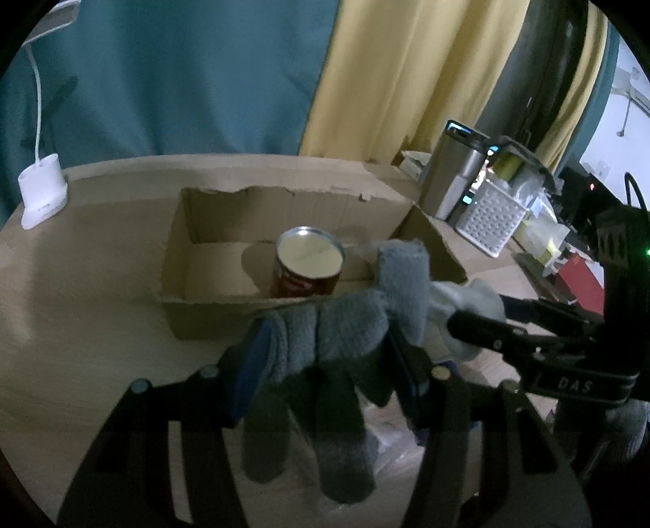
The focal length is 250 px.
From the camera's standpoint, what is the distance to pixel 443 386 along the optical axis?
67mm

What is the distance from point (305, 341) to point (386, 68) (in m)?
0.477

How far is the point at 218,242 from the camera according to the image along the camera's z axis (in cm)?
24.1

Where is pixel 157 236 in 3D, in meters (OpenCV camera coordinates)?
(-0.188, -0.032, 0.236)

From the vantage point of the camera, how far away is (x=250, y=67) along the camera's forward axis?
30.2 centimetres

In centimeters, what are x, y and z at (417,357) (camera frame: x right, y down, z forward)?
(3.5, 3.4, 8.3)

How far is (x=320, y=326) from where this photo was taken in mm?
111

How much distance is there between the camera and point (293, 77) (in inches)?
13.46

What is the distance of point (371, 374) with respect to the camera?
0.101 meters

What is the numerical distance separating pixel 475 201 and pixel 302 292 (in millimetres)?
350

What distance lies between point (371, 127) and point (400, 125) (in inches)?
3.60

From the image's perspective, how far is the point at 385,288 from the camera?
0.401 ft

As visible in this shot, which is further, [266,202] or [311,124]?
[311,124]

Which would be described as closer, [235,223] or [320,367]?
[320,367]

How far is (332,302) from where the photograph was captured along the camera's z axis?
0.389 feet

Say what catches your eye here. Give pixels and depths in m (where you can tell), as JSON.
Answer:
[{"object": "open cardboard box", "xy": [211, 317], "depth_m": 0.149}, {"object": "white desk lamp", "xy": [41, 195]}, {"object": "clear plastic bag", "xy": [390, 439]}, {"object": "grey knit glove", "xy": [337, 345], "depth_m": 0.105}, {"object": "red can", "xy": [309, 264], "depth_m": 0.176}]

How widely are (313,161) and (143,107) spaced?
35.4 cm

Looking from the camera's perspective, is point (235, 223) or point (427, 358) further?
point (235, 223)
